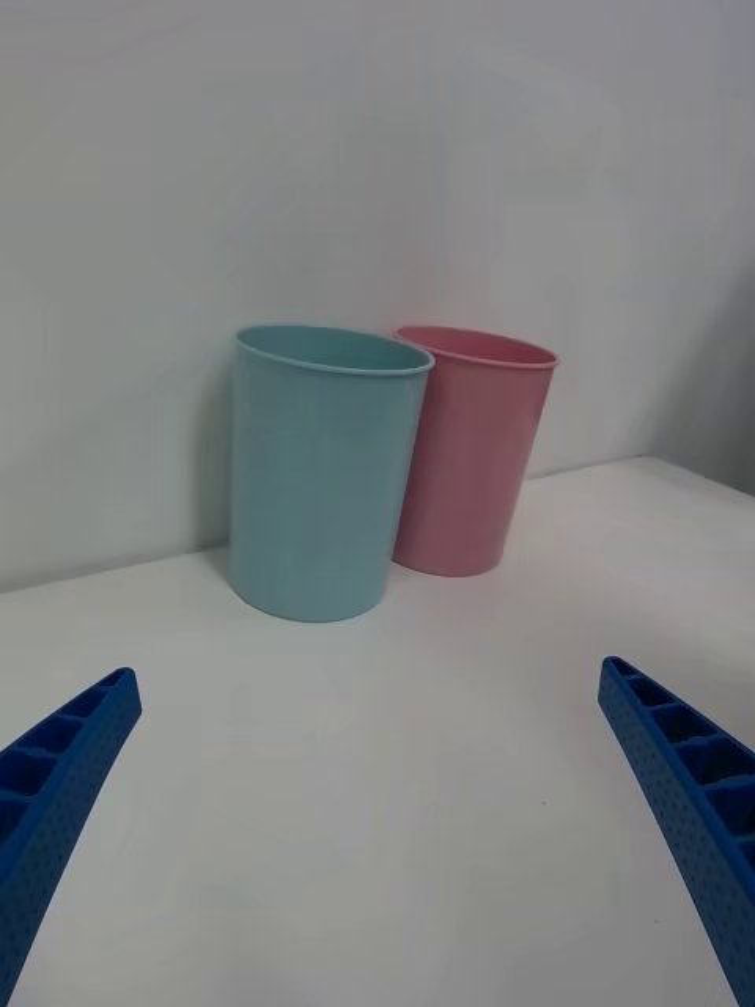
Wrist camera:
The light blue bin at (321,446) wider than 5.8 cm? (Y/N)
=> Y.
To get to the pink bin at (480,414), must the light blue bin at (321,446) move right or left in the picture?
=> Right.
